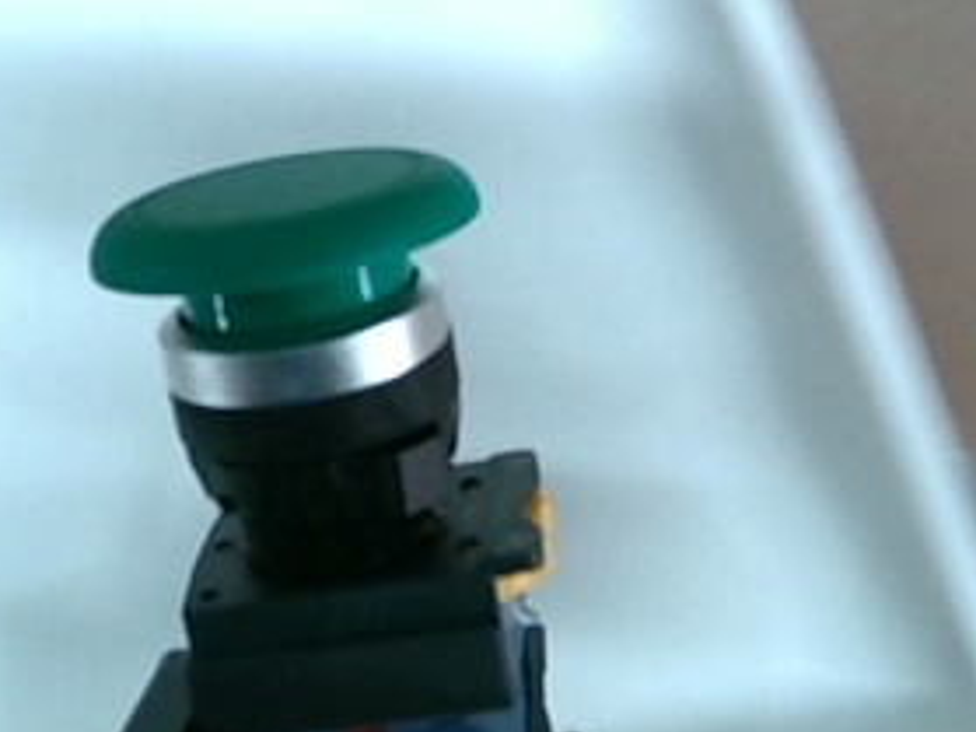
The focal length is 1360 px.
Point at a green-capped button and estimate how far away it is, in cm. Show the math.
Pixel: (278, 253)
Opposite edges: (97, 277), (460, 225)
Size in the image = sqrt((460 - 97)^2 + (277 - 225)^2) = 367 px
Physical size ≈ 4.0 cm
Depth = focal length * physical size / size in the image = 1360 * 4.0 / 367 = 14.8 cm
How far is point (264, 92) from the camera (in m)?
0.267
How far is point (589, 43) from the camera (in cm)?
26.5
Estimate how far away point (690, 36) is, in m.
0.267
